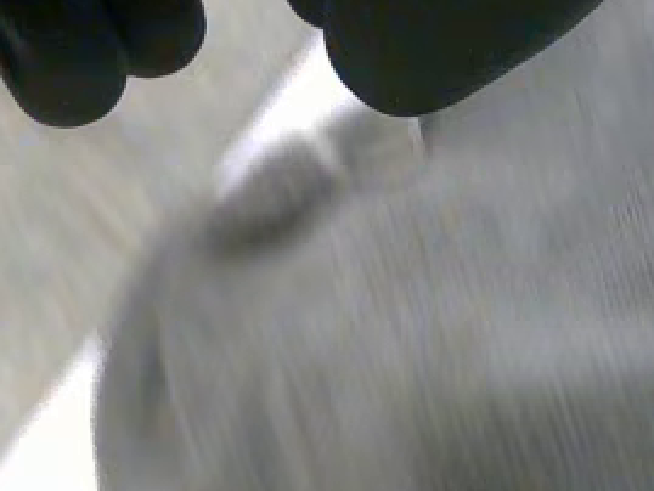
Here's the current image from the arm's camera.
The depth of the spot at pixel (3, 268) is 21.7 in.
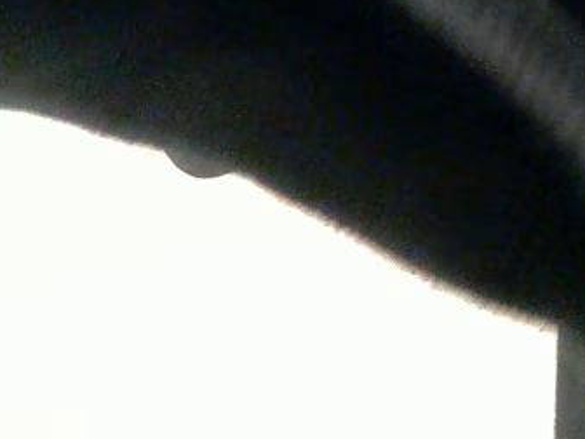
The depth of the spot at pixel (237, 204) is 34.5 in.
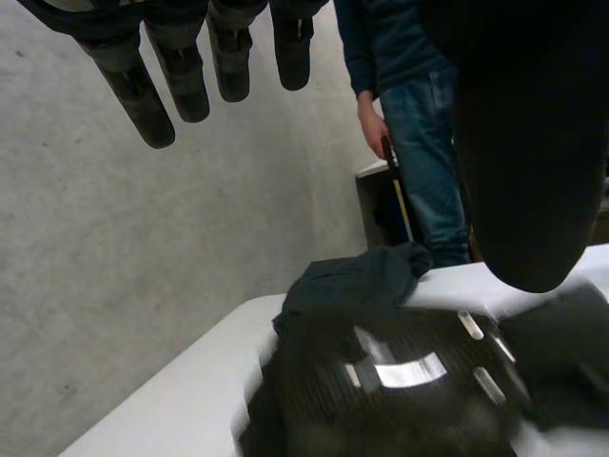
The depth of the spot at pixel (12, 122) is 22.7 in.
